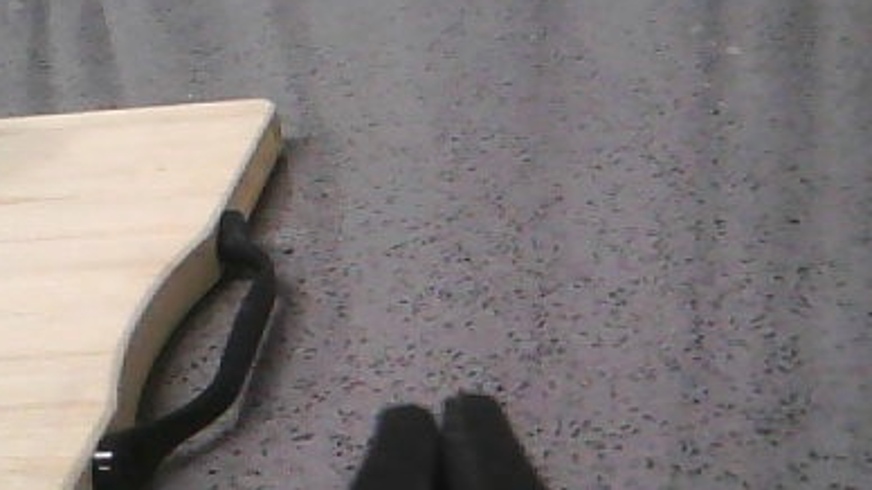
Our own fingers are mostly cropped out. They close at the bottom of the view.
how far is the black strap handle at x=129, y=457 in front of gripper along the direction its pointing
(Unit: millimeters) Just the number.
94

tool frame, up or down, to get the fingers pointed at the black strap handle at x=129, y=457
down

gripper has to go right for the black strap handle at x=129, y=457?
no

